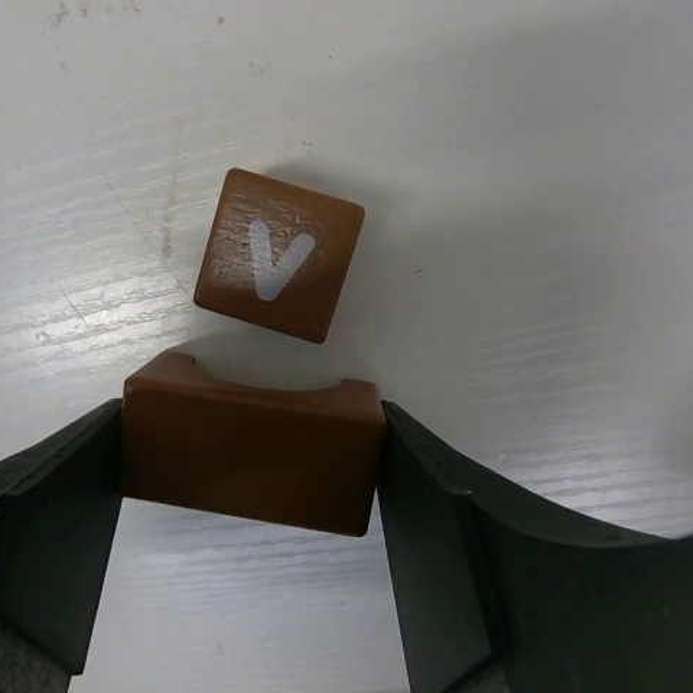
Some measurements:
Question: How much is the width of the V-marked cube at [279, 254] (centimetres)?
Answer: 3.0

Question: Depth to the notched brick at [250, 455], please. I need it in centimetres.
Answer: 12.7

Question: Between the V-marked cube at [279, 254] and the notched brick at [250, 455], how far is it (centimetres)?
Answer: 4.5

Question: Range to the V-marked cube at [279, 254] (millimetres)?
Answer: 118

